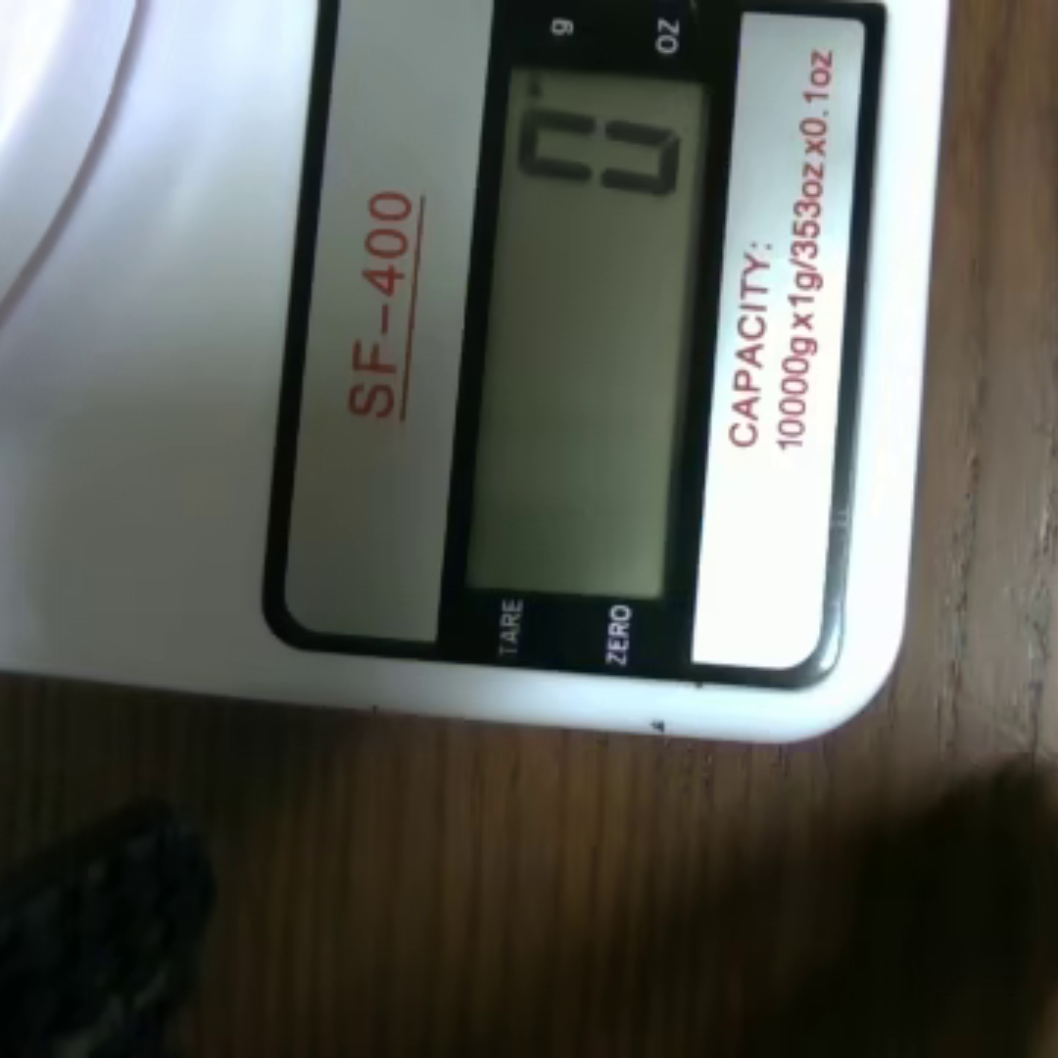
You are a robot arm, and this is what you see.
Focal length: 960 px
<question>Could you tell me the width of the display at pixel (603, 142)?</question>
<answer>~2.0 centimeters</answer>
